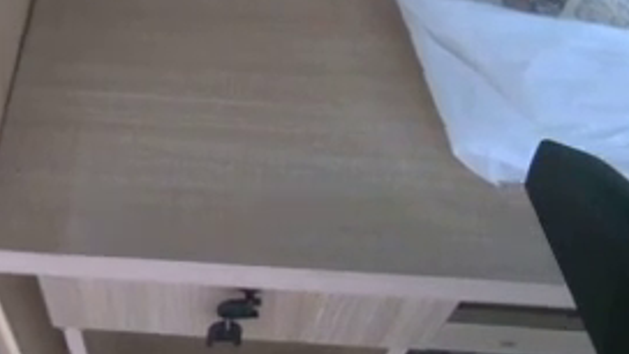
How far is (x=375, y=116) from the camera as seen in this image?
21.28 inches

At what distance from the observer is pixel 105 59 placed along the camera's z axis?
533mm

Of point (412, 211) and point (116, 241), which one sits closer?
point (116, 241)

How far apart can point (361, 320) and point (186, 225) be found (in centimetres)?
15.5

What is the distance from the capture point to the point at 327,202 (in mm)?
493

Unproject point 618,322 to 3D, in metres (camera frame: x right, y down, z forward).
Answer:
(0.040, 0.020, 0.114)

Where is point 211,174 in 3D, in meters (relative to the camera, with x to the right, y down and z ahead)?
(-0.067, -0.001, 0.490)

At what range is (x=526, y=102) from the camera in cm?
48.8

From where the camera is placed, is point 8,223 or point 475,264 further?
point 475,264

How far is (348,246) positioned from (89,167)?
0.549ft

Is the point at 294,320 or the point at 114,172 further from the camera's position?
the point at 294,320

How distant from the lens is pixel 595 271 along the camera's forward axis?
120 millimetres

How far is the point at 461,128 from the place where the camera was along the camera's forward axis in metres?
0.493

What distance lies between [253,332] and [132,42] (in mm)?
226

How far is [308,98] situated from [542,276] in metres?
0.183

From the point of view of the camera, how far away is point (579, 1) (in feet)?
1.697

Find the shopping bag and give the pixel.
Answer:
(553, 31)

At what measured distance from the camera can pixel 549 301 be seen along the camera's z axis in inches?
19.65
